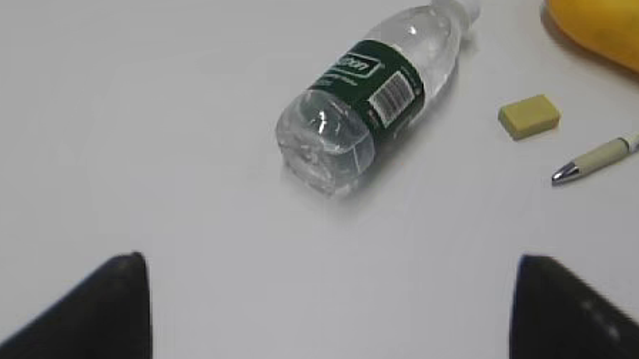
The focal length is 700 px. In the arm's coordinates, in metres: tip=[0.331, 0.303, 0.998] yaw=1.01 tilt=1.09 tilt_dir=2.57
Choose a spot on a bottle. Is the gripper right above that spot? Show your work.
Bottle: pixel (371, 93)
Going straight down, the gripper lands: below the image
Offset right in the image ≈ 0.032 m
Offset up in the image ≈ 0.216 m
Image right, in the arm's axes = (cos(yaw), sin(yaw)) = (cos(1.01), sin(1.01)) = (0.532, 0.847)
Image up, in the arm's axes = (-sin(yaw), cos(yaw)) = (-0.847, 0.532)
Move = offset right × image right + offset up × image up = 0.032 × (0.532, 0.847) + 0.216 × (-0.847, 0.532) = (-0.166, 0.142) m
New position = tip + move = (0.331, 0.303) + (-0.166, 0.142) = (0.165, 0.445) m
Distance to move = √((-0.166)² + 0.142²) = 0.218 m
Lined up (within 0.02 m)? 0.218 ≥ 0.02, so no
